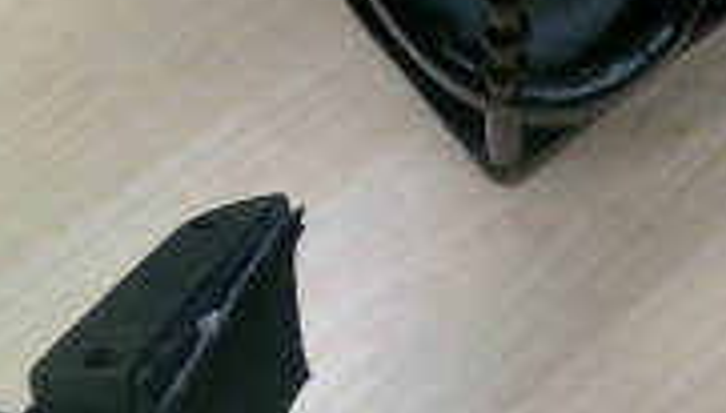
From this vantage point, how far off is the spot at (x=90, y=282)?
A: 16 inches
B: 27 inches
A

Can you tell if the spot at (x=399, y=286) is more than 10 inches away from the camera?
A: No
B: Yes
B

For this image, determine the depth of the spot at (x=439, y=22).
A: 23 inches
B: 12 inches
B

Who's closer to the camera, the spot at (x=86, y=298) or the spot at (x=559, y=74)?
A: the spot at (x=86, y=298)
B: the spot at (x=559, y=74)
B

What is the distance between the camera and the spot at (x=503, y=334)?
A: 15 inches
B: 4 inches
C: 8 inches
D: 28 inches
A

